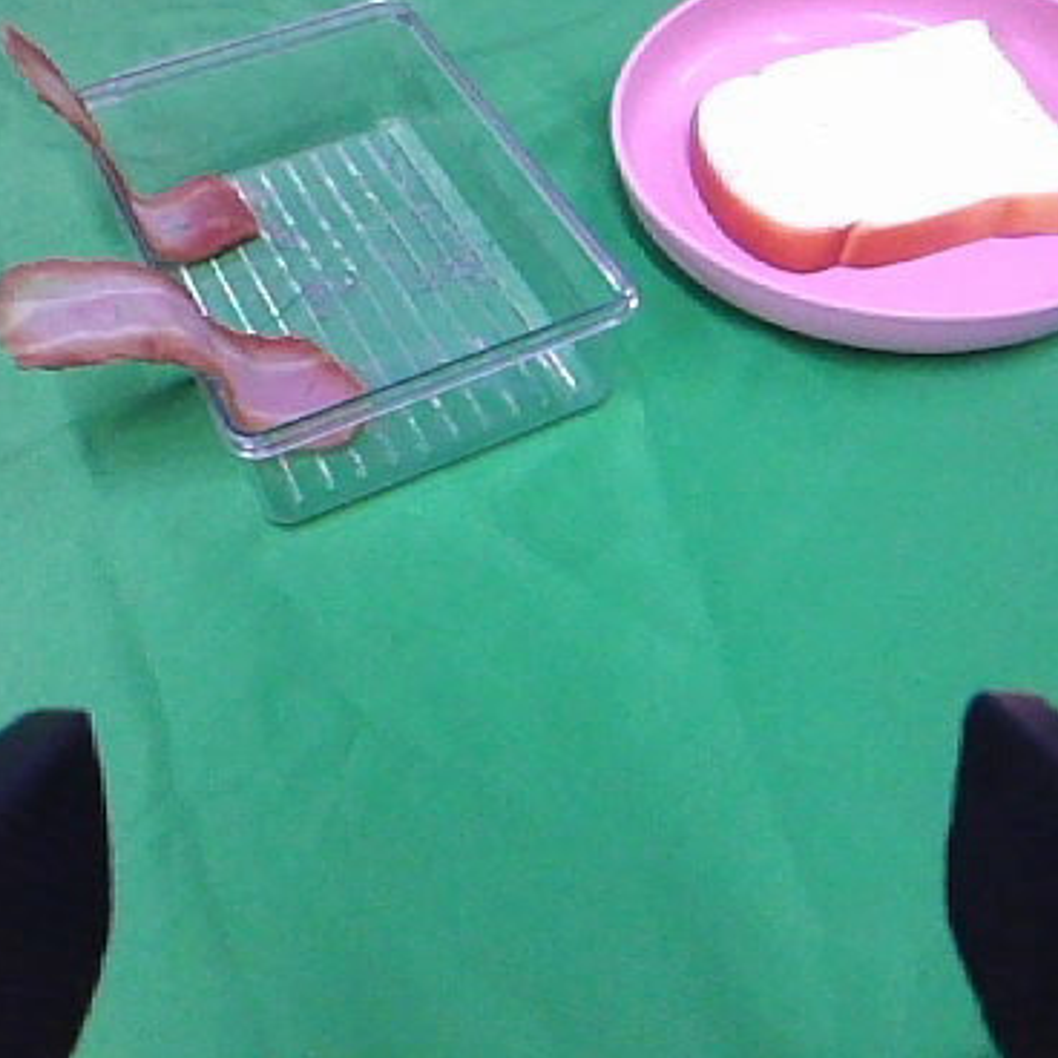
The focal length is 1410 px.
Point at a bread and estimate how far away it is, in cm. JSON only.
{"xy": [895, 148], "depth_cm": 51.4}
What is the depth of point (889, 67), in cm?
54.6
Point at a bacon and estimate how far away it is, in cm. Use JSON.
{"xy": [64, 311], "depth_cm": 40.6}
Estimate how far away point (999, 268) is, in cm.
50.2
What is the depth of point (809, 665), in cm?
40.6
